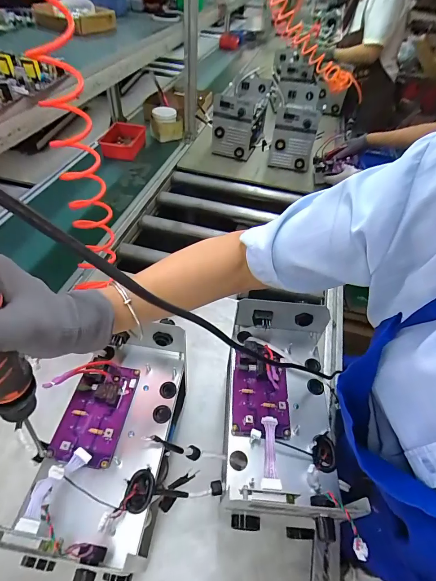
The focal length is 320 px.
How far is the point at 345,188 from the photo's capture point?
270mm

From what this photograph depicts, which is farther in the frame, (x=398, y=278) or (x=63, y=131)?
(x=63, y=131)

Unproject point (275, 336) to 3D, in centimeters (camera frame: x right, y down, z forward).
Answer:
(10.2, 8.2, 56.7)

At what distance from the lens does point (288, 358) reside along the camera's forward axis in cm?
52.8

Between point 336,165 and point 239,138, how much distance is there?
1.214ft

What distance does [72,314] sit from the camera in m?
0.256

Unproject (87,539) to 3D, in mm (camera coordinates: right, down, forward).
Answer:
(-155, 295, 378)

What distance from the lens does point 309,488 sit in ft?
1.376

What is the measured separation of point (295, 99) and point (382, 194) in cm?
124.2

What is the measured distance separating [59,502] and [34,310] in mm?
300

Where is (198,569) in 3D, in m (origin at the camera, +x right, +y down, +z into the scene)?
(-0.028, 0.407, 0.466)

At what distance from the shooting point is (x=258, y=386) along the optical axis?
0.490 metres

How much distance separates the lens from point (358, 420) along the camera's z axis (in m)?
0.445

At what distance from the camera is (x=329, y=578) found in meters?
0.469

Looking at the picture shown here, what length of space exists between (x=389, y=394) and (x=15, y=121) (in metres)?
0.689

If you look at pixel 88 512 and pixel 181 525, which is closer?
pixel 88 512

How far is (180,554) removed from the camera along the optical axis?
47.3 cm

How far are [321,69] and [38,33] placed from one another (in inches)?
42.92

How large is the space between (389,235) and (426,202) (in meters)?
0.034

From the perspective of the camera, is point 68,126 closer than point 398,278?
No

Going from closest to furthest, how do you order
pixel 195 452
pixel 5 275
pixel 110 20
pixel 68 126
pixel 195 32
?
pixel 5 275 → pixel 195 452 → pixel 110 20 → pixel 195 32 → pixel 68 126

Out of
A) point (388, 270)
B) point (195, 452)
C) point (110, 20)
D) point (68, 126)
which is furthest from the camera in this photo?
point (68, 126)

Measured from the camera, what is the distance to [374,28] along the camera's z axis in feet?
4.677
